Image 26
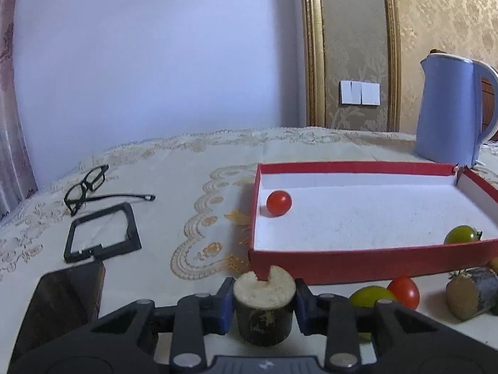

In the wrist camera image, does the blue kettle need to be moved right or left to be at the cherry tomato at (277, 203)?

left

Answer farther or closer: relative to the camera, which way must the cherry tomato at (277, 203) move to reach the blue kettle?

farther

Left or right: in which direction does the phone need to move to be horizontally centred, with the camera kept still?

right

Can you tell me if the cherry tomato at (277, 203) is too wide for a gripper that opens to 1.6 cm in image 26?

yep

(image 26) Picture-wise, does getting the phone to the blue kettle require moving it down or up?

up

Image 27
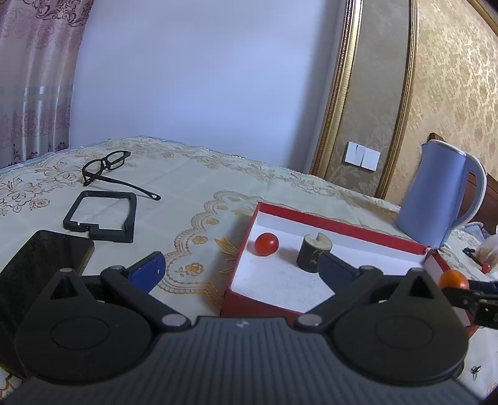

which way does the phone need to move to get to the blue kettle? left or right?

right

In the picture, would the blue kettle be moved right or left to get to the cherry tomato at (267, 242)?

left

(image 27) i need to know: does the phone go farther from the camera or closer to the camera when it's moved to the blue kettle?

farther

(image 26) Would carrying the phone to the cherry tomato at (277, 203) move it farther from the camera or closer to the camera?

farther

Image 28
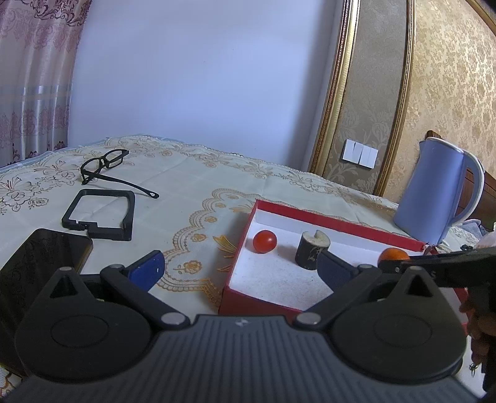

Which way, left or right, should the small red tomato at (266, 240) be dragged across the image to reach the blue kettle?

right

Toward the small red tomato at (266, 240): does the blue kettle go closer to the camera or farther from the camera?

closer

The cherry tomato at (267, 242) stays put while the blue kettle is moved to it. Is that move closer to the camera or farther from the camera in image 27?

closer

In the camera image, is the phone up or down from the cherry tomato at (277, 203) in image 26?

down

